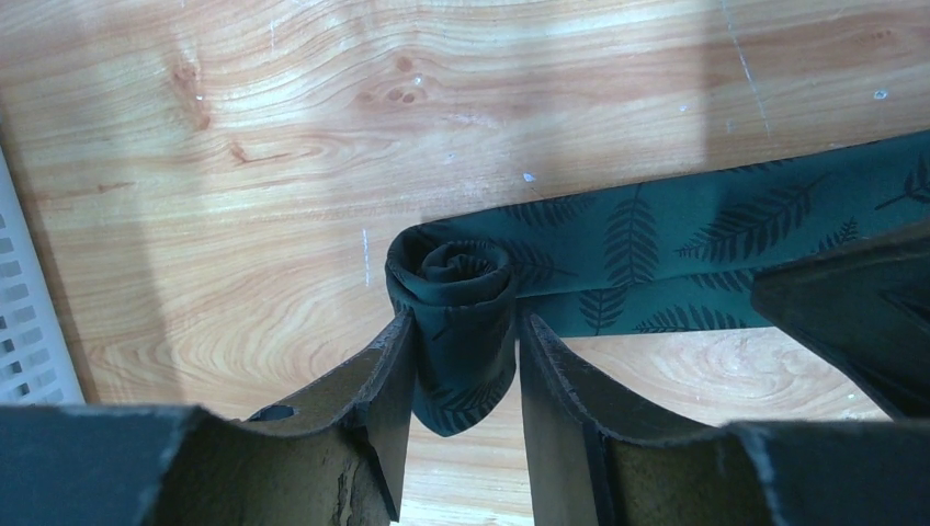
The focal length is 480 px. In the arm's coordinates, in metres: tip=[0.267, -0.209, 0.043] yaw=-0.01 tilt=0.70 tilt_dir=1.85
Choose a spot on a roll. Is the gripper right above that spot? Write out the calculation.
Roll: at (452, 302)
Where the gripper would land: (469, 322)
Gap right in the image ≈ -0.002 m
Gap up in the image ≈ 0.009 m
Image right, in the arm's axes = (cos(yaw), sin(yaw)) = (cos(-0.01), sin(-0.01)) = (1.000, -0.010)
Image up, in the arm's axes = (-sin(yaw), cos(yaw)) = (0.010, 1.000)
Move = gap right × image right + gap up × image up = -0.002 × (1.000, -0.010) + 0.009 × (0.010, 1.000) = (-0.002, 0.009) m
Goal = tip + move = (0.267, -0.209) + (-0.002, 0.009) = (0.265, -0.200) m
Length of the move = √((-0.002)² + 0.009²) = 0.009 m
Lined up (within 0.02 m)? 0.009 < 0.02, so yes
